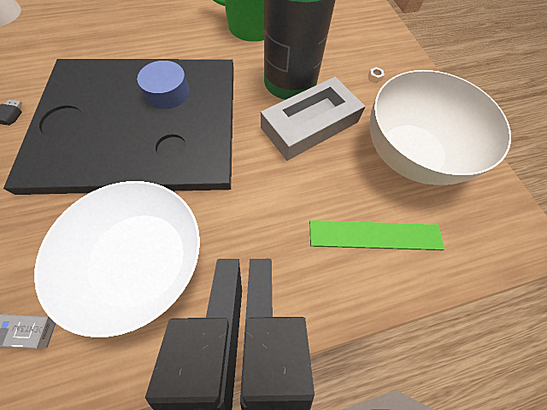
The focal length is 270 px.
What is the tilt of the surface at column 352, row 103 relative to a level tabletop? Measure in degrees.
0
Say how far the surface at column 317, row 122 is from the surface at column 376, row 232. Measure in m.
0.122
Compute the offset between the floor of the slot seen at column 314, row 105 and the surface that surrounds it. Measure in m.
0.016
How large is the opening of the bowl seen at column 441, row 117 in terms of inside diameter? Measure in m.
0.117
